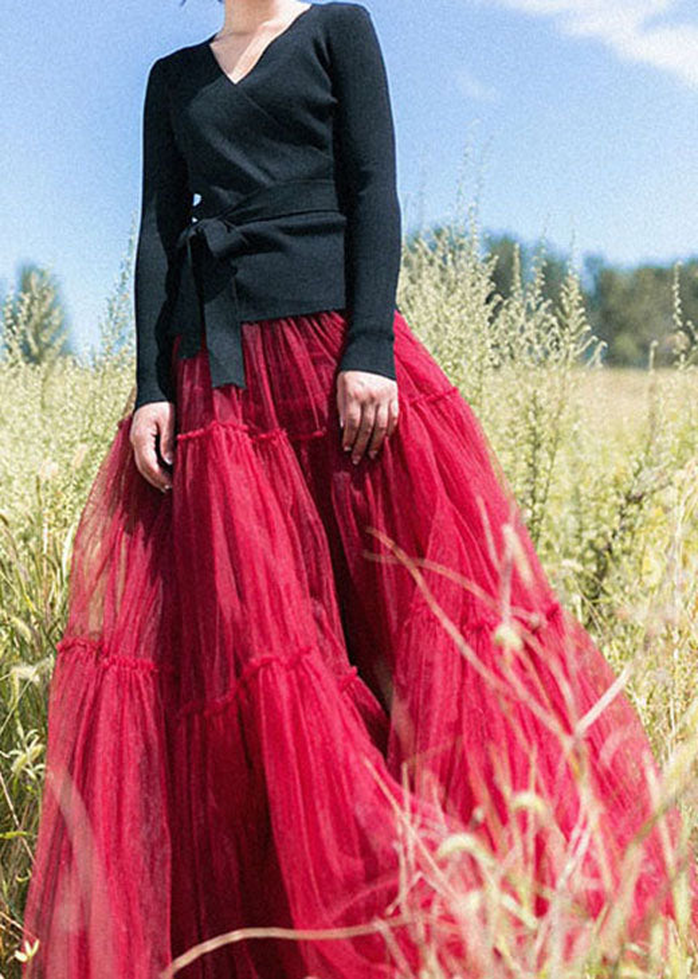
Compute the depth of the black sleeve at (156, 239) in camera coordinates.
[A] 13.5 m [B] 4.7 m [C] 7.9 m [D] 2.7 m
D
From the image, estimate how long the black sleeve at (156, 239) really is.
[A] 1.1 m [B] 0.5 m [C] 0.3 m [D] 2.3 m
B
